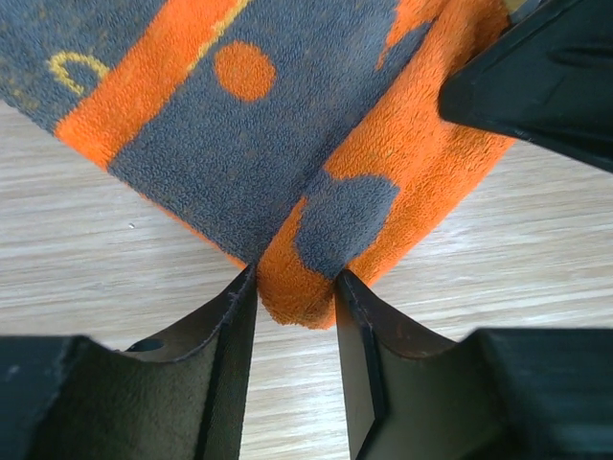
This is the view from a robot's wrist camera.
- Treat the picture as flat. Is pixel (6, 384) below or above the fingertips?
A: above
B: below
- B
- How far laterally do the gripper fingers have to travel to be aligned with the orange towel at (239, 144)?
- left 2.0 centimetres
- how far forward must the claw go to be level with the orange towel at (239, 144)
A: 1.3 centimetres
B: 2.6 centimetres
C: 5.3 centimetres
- B
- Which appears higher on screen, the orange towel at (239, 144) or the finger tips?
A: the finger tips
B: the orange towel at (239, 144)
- B
